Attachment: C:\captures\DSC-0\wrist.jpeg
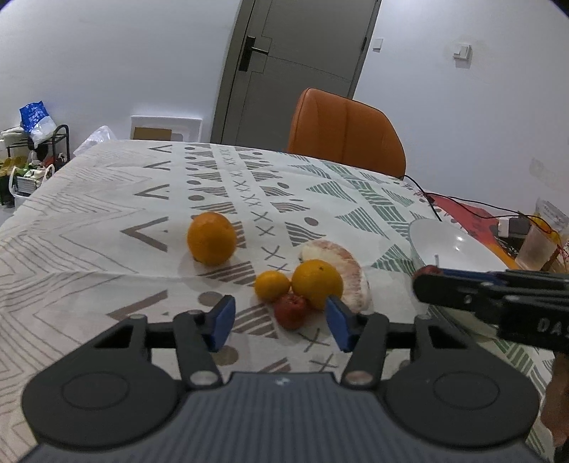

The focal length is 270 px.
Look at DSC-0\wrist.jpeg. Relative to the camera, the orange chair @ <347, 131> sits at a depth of 81.7 centimeters.
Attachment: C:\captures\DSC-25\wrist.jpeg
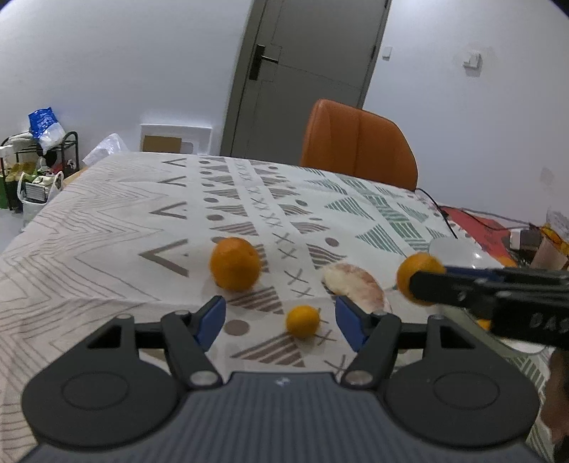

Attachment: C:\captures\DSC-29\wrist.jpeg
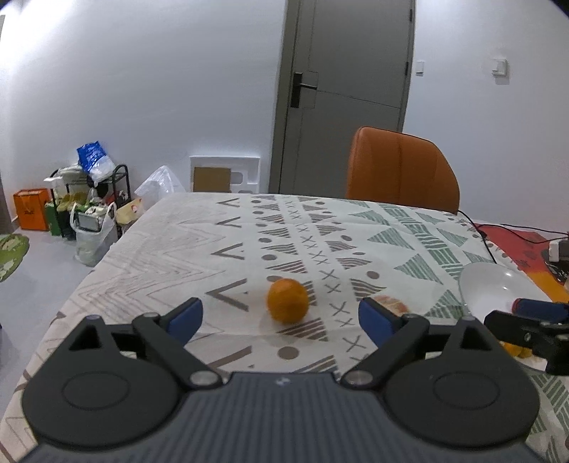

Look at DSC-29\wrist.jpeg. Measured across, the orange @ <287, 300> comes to 3.9 centimeters.
